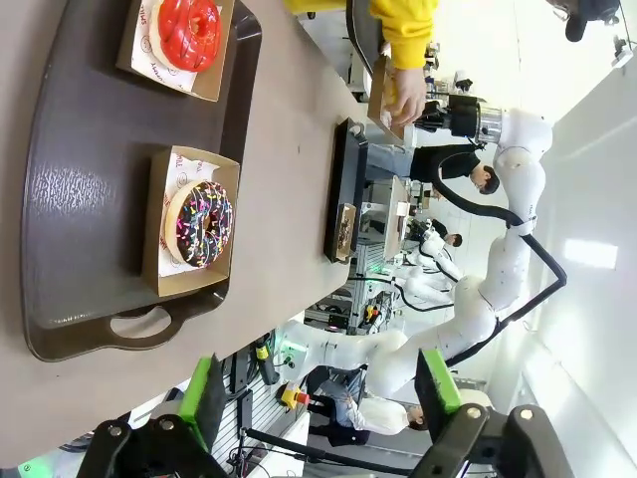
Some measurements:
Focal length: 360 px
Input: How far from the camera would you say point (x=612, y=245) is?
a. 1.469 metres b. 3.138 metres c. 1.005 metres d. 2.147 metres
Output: d
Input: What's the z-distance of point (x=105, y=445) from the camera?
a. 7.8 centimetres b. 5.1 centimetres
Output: a
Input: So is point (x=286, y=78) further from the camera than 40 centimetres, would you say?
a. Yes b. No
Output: a
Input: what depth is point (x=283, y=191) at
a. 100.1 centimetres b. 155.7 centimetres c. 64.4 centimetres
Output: c
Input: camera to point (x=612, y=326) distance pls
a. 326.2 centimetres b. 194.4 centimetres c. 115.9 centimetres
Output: b
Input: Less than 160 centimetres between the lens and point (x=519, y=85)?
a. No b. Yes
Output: a
